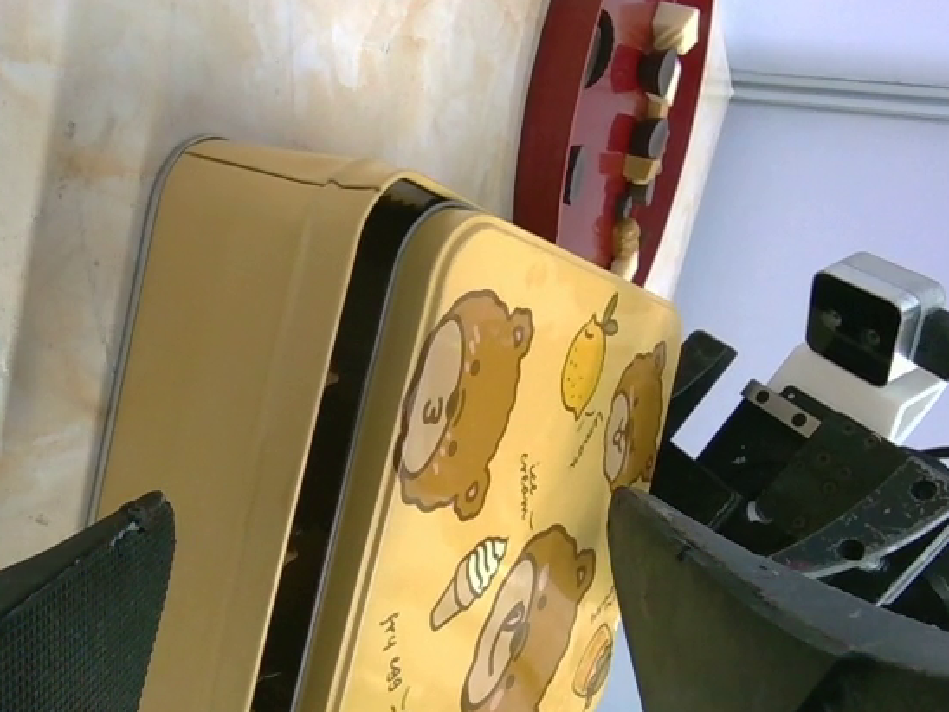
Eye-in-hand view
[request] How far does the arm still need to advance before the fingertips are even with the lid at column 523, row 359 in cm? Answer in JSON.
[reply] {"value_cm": 6}
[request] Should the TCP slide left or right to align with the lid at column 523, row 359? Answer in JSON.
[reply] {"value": "right"}
